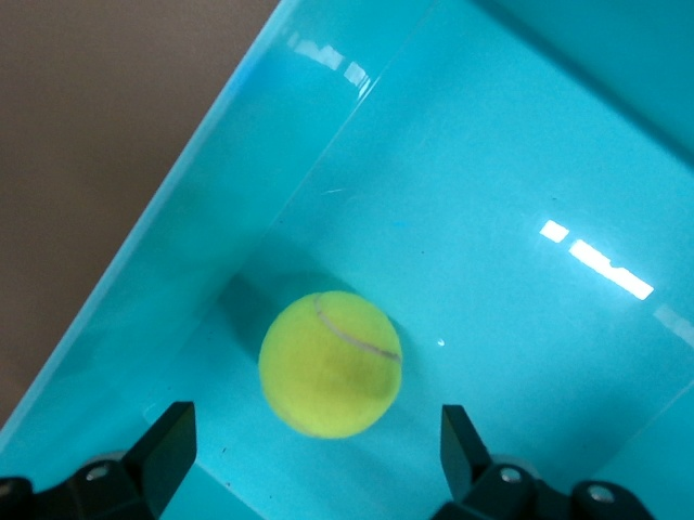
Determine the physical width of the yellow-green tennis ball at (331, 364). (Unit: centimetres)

about 7.0 cm

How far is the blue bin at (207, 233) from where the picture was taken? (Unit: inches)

about 6.7 in

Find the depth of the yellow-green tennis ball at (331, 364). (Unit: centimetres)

about 19.0 cm

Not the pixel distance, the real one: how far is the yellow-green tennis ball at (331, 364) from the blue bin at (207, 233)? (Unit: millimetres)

about 79 mm

